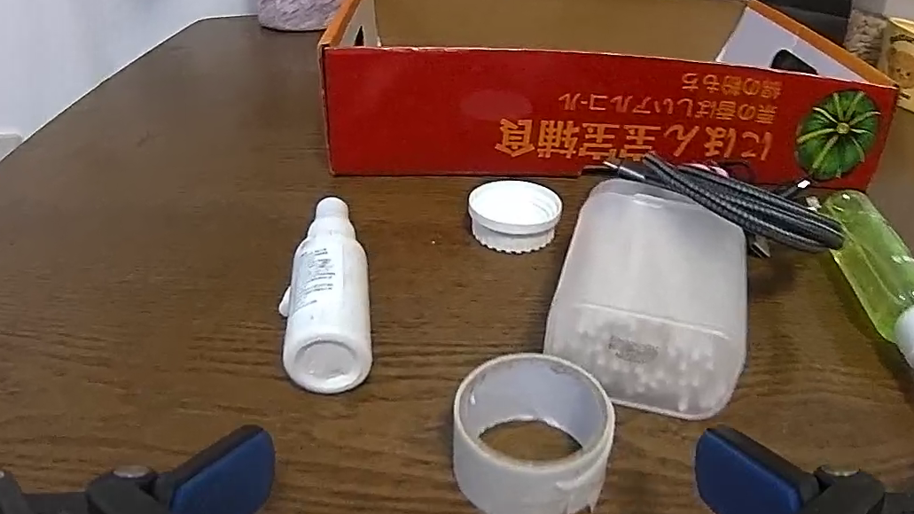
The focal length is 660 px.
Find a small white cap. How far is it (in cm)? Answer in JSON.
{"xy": [512, 214], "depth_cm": 28.2}
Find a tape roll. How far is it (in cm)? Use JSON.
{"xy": [527, 386], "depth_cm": 19.8}
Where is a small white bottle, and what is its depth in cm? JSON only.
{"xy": [324, 302], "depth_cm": 20.6}
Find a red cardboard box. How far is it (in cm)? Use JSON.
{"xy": [488, 78], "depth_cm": 31.1}
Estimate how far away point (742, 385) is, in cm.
22.2
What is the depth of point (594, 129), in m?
0.331
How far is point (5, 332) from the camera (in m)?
0.221
